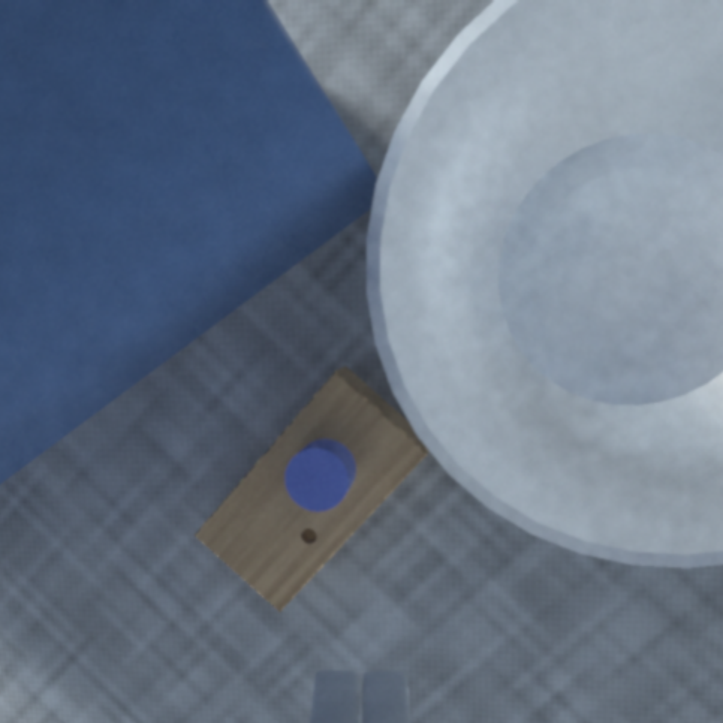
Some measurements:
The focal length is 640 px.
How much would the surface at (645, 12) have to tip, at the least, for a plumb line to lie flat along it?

around 30°

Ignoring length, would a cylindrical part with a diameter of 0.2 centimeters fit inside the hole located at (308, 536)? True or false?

true

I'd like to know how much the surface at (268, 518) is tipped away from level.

around 0°

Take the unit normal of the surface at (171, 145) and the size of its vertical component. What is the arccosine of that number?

around 90°

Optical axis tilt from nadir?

around 10°

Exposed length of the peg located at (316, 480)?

around 1.2 centimeters

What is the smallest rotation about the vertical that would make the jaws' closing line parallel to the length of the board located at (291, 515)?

around 50°

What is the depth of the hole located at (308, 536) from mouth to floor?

around 0.4 centimeters

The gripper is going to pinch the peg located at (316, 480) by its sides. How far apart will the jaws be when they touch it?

around 1.6 centimeters

